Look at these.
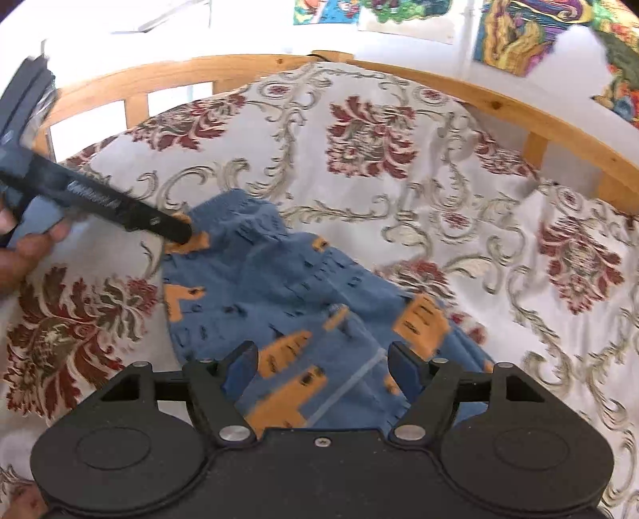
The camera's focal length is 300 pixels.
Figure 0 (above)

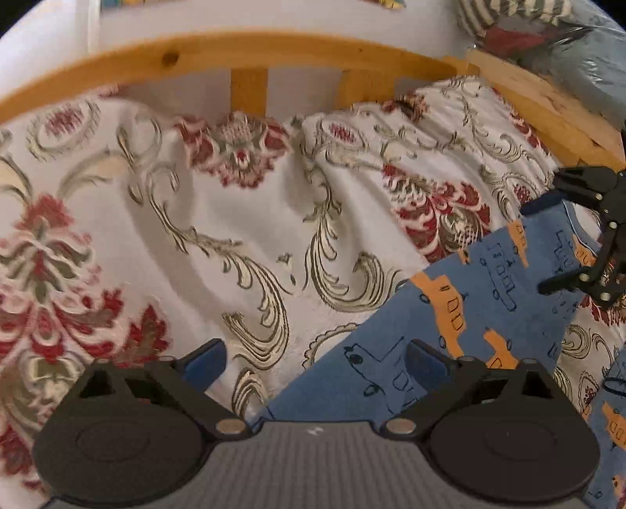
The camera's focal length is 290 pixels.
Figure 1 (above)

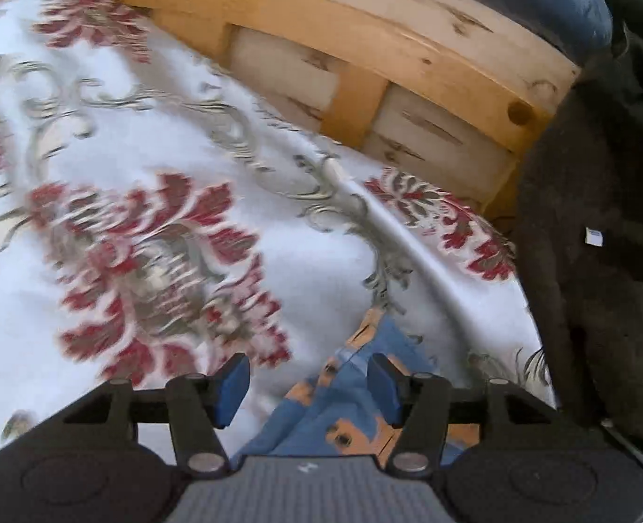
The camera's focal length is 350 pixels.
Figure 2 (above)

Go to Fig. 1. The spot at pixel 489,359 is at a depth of 222 millimetres.
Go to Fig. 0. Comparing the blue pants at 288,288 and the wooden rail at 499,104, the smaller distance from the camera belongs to the blue pants.
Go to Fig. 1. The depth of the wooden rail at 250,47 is 279 millimetres.
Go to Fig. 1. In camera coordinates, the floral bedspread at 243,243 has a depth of 229 millimetres.
